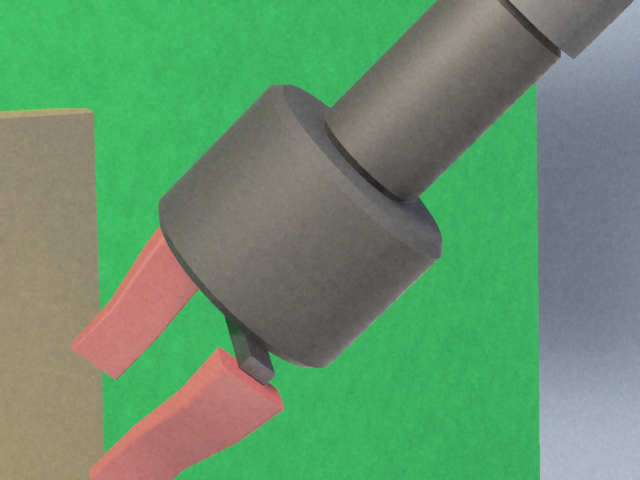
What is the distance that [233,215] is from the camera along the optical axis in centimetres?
63.4

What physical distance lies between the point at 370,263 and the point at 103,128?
2.876 m

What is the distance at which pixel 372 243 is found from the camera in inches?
24.80

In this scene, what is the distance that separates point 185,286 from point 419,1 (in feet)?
13.310

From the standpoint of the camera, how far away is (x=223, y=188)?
2.096ft

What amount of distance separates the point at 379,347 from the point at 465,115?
3.941 metres

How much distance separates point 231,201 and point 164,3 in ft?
10.035

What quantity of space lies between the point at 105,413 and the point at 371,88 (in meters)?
2.911

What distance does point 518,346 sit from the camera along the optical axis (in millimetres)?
5402

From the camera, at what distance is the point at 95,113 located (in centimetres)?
344.8

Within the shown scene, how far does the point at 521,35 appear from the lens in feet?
2.055

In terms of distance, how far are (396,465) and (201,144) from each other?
1222mm

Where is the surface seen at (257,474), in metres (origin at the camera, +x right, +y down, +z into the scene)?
(-0.131, 0.491, 4.032)

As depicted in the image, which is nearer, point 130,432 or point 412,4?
point 130,432

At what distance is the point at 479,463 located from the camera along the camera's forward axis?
515.9cm

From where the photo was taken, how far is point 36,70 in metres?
3.282

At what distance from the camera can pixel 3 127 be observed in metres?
1.487

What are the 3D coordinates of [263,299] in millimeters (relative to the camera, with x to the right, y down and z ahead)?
(-19, 20, 634)

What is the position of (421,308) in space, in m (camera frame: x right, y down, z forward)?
(0.252, 0.170, 4.783)
